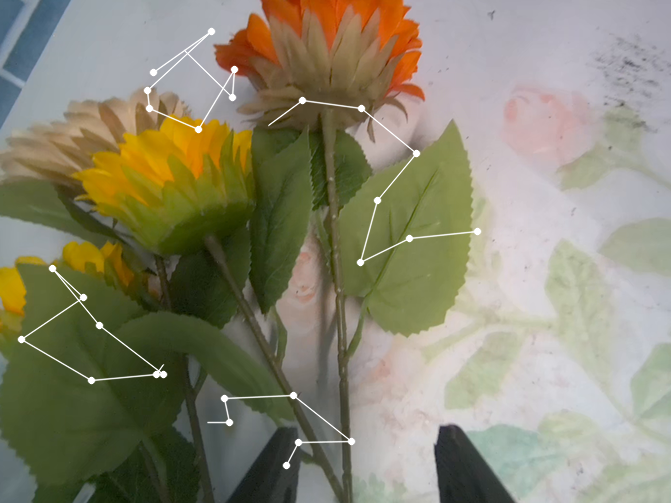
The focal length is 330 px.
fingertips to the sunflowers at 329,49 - 12.0 centimeters.
